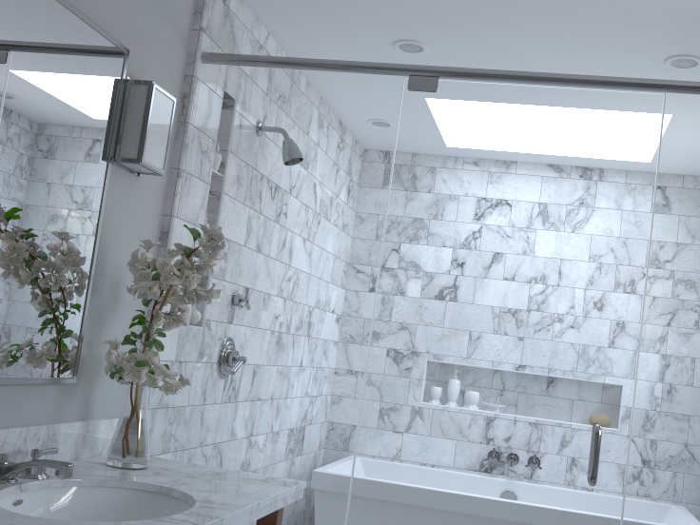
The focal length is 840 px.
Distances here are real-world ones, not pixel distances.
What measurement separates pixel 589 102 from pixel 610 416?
2.57 m

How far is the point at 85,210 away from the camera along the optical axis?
238 centimetres

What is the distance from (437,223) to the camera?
24.7ft

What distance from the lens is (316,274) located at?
6974 mm

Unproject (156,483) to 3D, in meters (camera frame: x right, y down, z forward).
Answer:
(-0.51, 0.58, 2.24)

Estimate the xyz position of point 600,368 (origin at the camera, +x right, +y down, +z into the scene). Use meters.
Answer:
(1.99, 0.84, 6.59)

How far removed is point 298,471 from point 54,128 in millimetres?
4533

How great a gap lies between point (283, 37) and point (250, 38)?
255 millimetres

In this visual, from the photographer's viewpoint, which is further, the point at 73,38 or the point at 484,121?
the point at 484,121

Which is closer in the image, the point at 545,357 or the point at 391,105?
the point at 545,357

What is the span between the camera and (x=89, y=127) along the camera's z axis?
7.74ft

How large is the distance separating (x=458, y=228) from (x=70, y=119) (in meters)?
5.47

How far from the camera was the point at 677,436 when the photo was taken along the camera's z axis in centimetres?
632

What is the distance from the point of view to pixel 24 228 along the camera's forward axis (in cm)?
213

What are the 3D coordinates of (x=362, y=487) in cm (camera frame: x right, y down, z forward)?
(9, 154, 574)

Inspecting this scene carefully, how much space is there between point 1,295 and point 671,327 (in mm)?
5840

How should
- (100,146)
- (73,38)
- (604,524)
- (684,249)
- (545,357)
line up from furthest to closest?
1. (684,249)
2. (545,357)
3. (604,524)
4. (100,146)
5. (73,38)

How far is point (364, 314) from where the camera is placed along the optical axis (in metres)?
7.23

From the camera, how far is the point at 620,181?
24.6 feet

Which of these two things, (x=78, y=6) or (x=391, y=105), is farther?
(x=391, y=105)

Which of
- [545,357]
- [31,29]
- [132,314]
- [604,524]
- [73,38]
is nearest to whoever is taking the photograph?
[31,29]

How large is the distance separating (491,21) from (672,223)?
15.7ft

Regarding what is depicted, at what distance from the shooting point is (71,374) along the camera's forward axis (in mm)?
2393
